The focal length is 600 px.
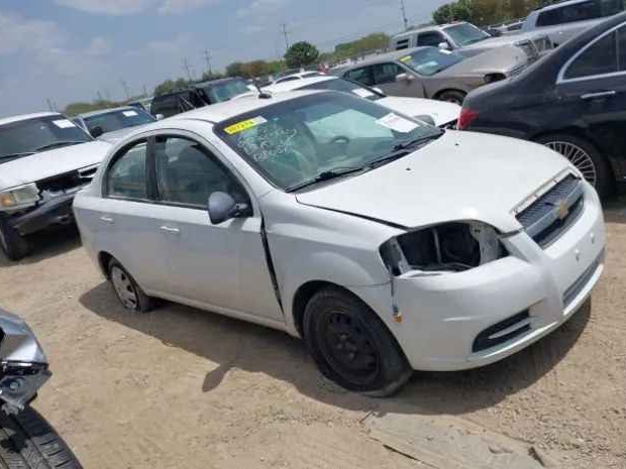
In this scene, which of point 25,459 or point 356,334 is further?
point 356,334

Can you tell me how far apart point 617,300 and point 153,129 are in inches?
136

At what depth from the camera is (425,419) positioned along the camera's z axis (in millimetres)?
3162

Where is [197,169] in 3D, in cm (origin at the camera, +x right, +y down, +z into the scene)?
(-79, -44, 410)

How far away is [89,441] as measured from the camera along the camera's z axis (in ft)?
12.4

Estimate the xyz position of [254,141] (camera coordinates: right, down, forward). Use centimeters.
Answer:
(-38, -61, 395)

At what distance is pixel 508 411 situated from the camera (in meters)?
3.09

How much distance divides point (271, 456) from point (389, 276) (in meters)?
1.17

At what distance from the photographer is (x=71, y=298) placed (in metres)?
6.51

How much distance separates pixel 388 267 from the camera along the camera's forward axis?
9.82 ft

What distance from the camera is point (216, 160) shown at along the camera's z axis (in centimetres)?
392

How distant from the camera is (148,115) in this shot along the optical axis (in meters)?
12.0

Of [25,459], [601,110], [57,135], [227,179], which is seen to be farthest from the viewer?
[57,135]

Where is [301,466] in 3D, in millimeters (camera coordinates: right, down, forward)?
(-60, 1194, 3083)

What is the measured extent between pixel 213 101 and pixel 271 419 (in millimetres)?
12197

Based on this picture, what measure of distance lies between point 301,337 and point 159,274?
151 cm

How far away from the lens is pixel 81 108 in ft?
197

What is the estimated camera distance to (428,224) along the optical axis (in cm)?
296

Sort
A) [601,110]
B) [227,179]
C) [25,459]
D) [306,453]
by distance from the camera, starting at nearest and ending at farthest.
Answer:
1. [25,459]
2. [306,453]
3. [227,179]
4. [601,110]

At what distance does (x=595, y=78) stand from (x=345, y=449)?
384 cm

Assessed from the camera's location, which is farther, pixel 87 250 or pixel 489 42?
pixel 489 42

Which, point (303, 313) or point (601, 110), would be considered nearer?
point (303, 313)

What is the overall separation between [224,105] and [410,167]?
167 centimetres
